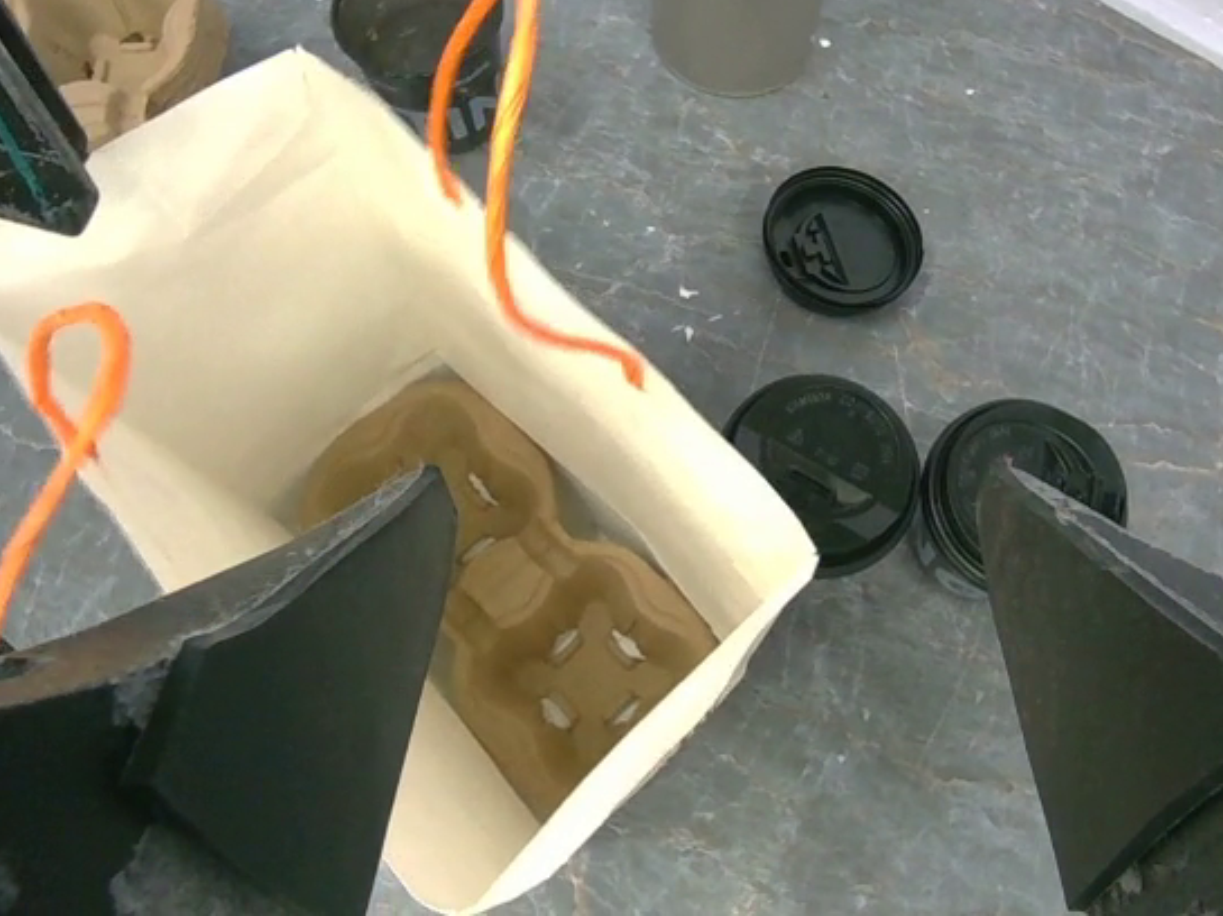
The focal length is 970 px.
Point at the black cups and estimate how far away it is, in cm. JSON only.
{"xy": [824, 472], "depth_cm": 41.2}
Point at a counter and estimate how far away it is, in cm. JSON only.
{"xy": [1170, 286], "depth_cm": 57.7}
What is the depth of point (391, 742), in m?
0.121
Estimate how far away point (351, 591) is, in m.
0.107
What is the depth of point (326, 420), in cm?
41.7
